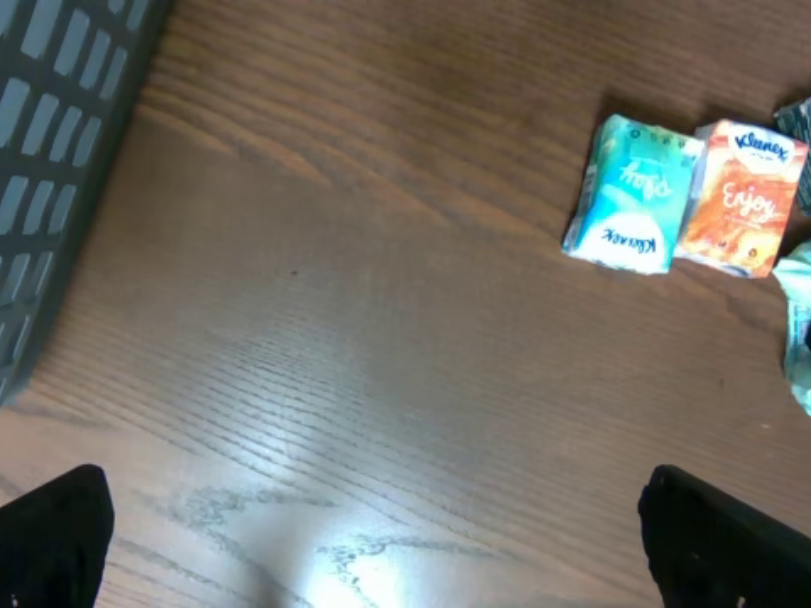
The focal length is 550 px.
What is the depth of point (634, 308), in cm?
32.1
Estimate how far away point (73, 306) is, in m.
0.333
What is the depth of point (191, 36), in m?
0.317
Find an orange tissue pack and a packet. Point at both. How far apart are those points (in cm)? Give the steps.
Orange tissue pack: at (747, 174), depth: about 28.0 cm
Packet: at (639, 176), depth: about 28.2 cm
Difference across the image: about 5.6 cm
Depth difference = 28.2 - 28.0 = 0.2 cm
Total distance = sqrt(difference across the image^2 + depth difference^2) = sqrt(5.6^2 + 0.2^2) = 5.6 cm
